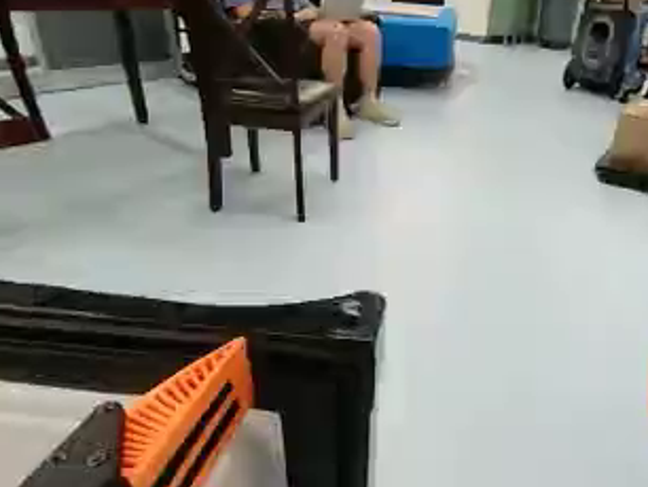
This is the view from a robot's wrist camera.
Which one is closer to the lens, the point at (646, 227) or the point at (522, 138), in this image? -> the point at (646, 227)
Work out how far the point at (416, 297) is from the camera's viewpoint. -> 1.61 metres
As seen in the photo, which lies farther from the camera: the point at (464, 161) or the point at (632, 278)? -> the point at (464, 161)
Guess how far the point at (502, 301) is from the lens. -> 1.56 metres
how far away is the point at (492, 327) from the camera in this shot -> 1.46 metres
